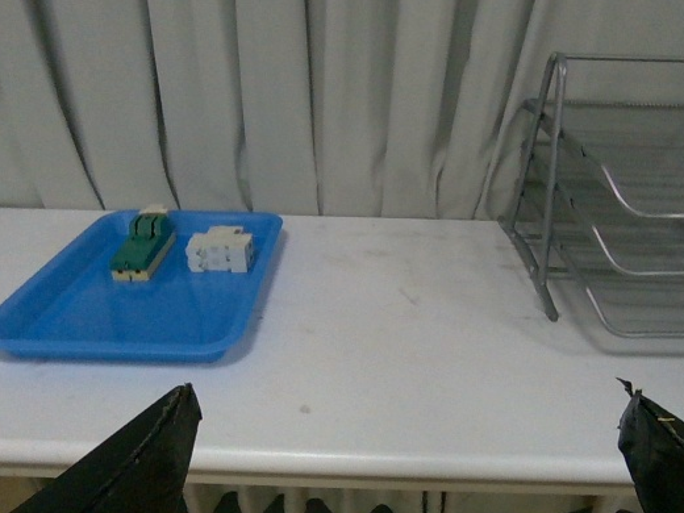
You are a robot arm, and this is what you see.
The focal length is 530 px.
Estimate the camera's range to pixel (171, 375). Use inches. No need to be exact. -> around 20 inches
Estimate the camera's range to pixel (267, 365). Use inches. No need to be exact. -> around 20 inches
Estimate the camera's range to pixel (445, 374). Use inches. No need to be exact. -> around 20 inches
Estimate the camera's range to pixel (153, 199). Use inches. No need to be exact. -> around 31 inches
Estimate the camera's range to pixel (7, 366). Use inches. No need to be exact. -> around 20 inches
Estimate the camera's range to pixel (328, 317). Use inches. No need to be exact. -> around 23 inches
